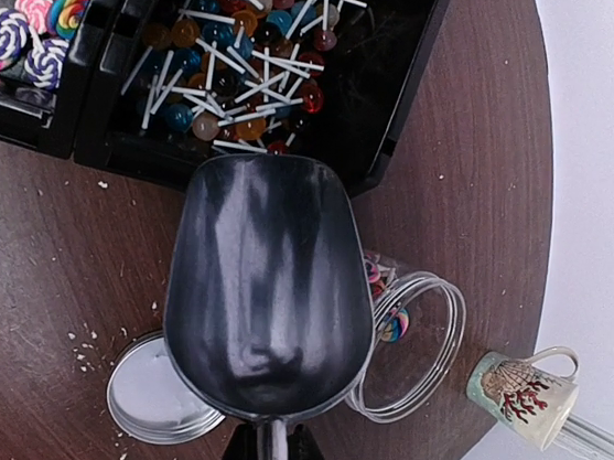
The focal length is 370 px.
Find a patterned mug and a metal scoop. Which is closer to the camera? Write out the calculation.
Patterned mug: pixel (531, 400), depth: about 33.8 cm
Metal scoop: pixel (269, 334), depth: about 9.7 cm
Compare the depths: 9.7 < 33.8
Closer to the camera: metal scoop
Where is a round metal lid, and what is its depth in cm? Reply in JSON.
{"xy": [154, 407], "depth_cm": 22.4}
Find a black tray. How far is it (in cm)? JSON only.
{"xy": [369, 81], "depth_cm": 16.4}
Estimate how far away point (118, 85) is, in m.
0.109
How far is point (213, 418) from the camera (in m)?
0.240
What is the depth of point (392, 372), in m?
0.334
